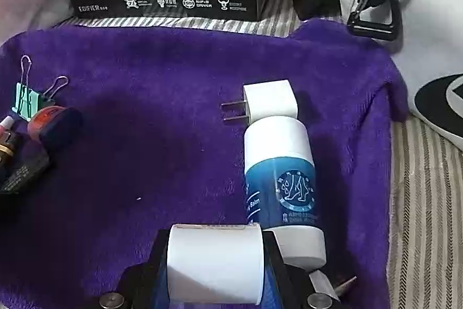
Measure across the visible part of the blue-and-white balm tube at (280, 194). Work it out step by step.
Actual size ≈ 3.3 cm
Edges: (246, 199), (316, 190)
Size in pixels = √((316 - 246)² + (199 - 190)²) = 71 px
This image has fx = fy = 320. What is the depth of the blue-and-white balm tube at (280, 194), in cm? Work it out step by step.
Depth = focal length × actual size / size in pixels = 320 × 3.3 / 71 = 14.9 cm
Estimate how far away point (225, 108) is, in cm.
20.1
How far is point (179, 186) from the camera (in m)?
0.186
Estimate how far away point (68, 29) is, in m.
0.248
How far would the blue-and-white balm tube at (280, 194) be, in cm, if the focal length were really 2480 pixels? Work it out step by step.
Depth = focal length × actual size / size in pixels = 2480 × 3.3 / 71 = 115.3 cm
